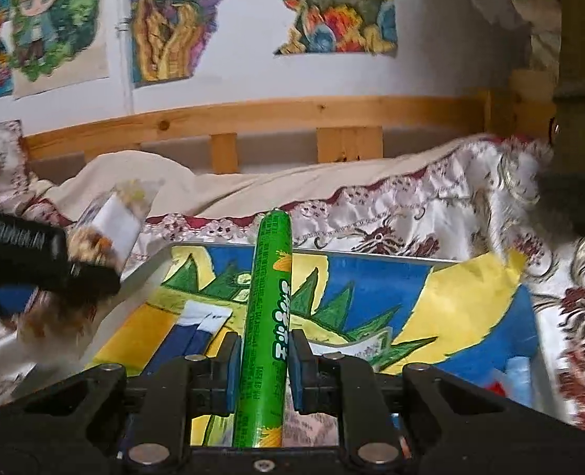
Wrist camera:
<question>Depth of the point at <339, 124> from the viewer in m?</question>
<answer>0.675 m</answer>
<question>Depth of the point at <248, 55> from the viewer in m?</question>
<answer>0.692 m</answer>
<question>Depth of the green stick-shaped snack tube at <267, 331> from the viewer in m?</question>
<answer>0.137 m</answer>
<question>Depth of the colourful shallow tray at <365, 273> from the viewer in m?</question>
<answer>0.367 m</answer>
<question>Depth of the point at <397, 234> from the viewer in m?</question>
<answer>0.476 m</answer>
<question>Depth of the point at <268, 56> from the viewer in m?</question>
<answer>0.694 m</answer>
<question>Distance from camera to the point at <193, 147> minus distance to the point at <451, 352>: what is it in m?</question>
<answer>0.404 m</answer>
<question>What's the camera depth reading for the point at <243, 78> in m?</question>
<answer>0.707 m</answer>
